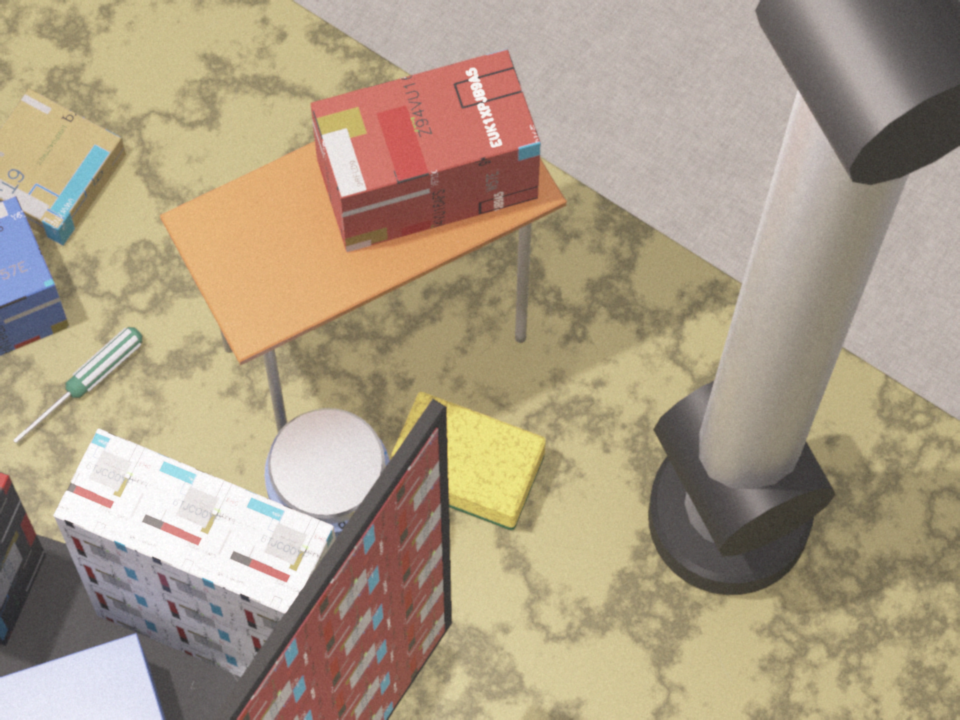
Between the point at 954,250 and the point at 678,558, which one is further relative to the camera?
the point at 954,250

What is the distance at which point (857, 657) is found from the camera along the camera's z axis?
1.824 metres

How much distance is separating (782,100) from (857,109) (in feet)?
5.828

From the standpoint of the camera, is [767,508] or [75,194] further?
[75,194]

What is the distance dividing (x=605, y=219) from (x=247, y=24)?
11.38 inches

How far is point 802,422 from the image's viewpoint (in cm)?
161.8

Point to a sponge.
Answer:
(485, 462)

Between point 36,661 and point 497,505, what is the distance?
31.1cm

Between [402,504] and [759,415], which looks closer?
[402,504]

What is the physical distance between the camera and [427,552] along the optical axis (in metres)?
1.488

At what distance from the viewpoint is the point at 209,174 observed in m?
1.947

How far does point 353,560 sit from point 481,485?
502 mm

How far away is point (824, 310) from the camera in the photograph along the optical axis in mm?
1457

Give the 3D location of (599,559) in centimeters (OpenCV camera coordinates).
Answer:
(7.8, 12.9, 184.7)

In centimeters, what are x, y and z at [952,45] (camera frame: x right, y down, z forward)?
(20.3, -13.5, 122.4)

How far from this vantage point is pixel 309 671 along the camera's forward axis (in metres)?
1.378

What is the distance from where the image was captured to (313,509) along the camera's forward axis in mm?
1728

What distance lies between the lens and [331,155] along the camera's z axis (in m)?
1.626
